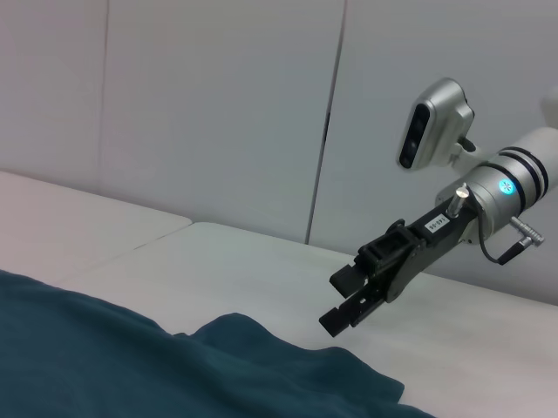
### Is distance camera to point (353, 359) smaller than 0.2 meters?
No

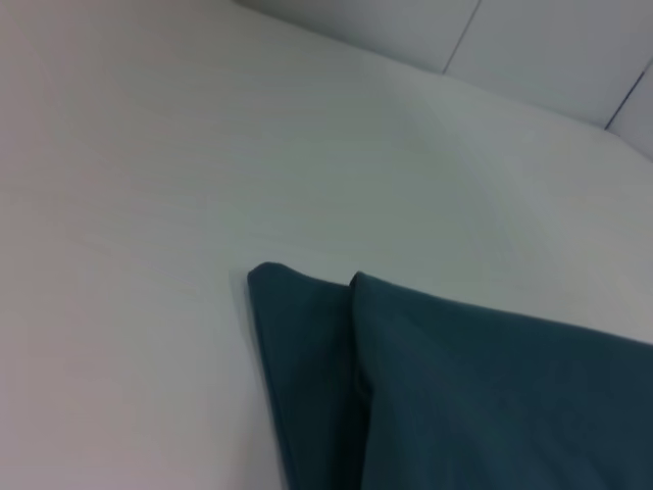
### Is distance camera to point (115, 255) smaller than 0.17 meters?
No

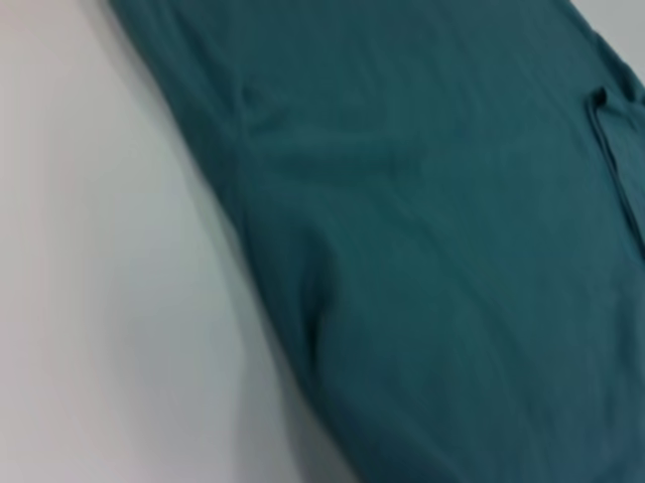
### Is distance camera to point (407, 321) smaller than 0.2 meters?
No

